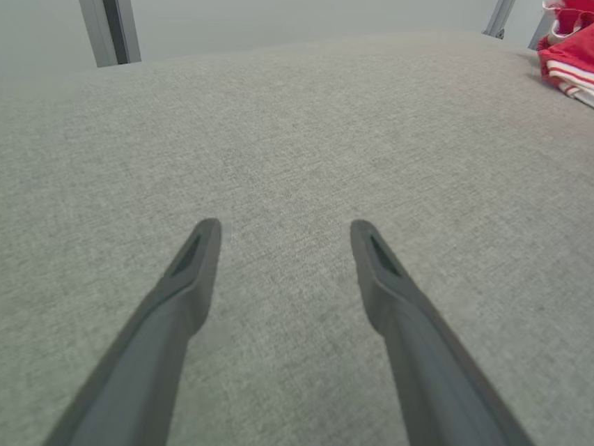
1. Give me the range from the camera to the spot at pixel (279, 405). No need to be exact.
Around 10 cm.
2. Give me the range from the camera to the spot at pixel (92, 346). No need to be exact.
Around 11 cm.
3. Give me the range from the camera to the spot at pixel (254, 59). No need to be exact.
Around 27 cm.
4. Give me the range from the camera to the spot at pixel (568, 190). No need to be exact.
Around 18 cm.
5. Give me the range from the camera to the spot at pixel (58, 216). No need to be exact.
Around 14 cm.
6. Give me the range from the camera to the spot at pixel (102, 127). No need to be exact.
Around 19 cm.
